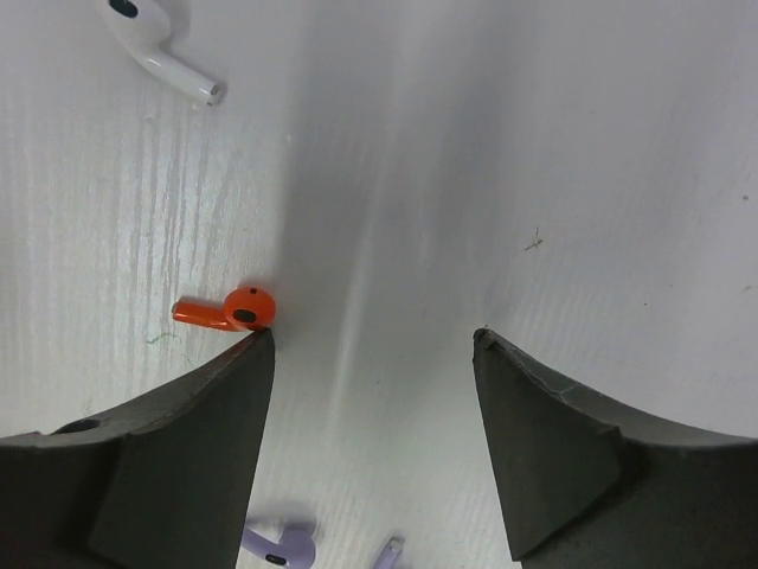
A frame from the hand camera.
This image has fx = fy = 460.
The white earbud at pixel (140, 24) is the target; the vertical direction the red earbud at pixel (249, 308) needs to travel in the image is up.
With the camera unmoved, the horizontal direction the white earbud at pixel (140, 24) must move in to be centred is right.
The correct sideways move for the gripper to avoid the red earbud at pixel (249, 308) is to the right.
